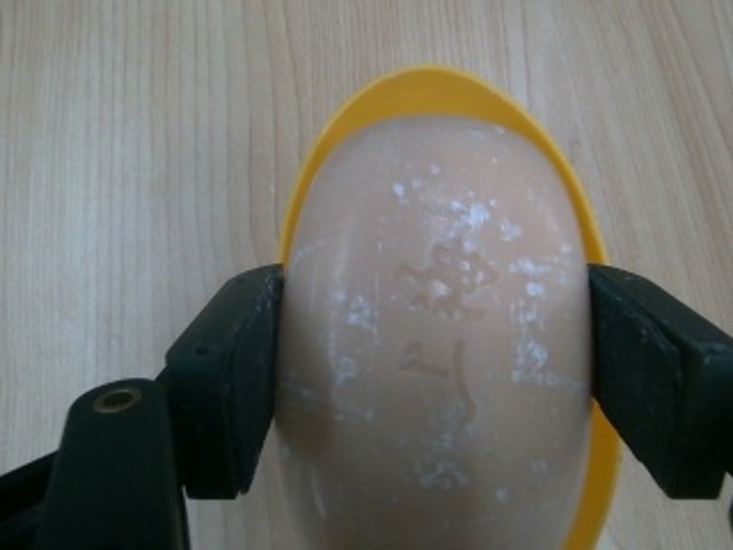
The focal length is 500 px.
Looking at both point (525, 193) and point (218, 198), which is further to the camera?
point (218, 198)

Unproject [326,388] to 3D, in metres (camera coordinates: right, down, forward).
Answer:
(-0.006, 0.016, 0.071)

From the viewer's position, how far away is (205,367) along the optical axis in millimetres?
65

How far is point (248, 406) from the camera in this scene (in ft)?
0.236

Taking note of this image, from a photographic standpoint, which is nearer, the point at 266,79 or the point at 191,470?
the point at 191,470

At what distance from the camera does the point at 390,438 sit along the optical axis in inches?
2.60

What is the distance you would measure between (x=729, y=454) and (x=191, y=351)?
7.3 cm

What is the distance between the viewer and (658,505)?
0.481ft

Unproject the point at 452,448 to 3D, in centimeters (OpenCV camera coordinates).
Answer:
(1.1, 2.3, 6.4)

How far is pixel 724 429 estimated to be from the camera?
0.064 m

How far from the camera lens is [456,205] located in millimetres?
73

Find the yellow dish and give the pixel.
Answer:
(447,90)

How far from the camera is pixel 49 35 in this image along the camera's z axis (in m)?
0.198

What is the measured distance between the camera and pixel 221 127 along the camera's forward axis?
184mm

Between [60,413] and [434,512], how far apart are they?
0.148m

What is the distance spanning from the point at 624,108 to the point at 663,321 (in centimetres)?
13.5

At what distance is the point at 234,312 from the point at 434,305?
0.099 ft
